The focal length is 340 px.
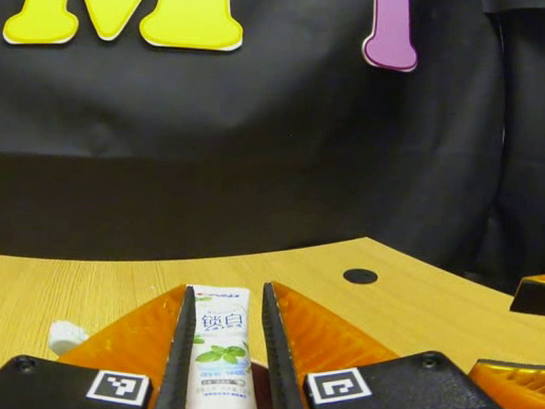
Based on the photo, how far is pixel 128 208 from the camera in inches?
16.79

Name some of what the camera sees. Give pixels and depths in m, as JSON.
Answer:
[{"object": "white toothpaste tube", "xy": [218, 370], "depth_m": 0.108}]

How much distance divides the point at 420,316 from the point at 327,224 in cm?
27.3

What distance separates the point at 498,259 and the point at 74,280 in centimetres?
86.7

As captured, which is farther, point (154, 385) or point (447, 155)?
point (447, 155)

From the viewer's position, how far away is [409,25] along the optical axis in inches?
20.77

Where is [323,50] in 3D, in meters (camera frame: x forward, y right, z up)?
(0.481, 0.087, 0.274)

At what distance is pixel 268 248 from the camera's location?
0.55 m

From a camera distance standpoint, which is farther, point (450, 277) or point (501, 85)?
point (501, 85)

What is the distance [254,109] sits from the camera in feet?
1.53

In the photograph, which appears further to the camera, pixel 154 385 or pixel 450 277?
pixel 450 277

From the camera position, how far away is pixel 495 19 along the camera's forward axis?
0.63 meters

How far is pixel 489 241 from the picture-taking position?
2.359 ft

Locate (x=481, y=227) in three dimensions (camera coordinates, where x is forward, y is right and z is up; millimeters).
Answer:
(741, 528, -89)

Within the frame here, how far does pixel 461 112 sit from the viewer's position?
64.5cm

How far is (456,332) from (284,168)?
366mm

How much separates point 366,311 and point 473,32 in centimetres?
75.3

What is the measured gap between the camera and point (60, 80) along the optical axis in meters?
0.33
